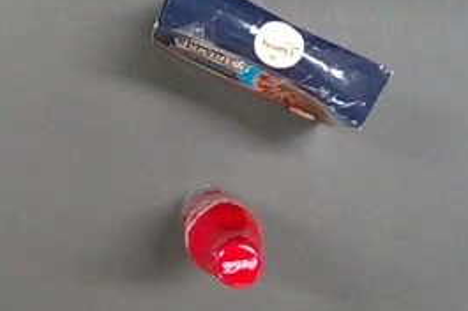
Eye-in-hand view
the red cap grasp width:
2.6 cm
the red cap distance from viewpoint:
39.2 cm
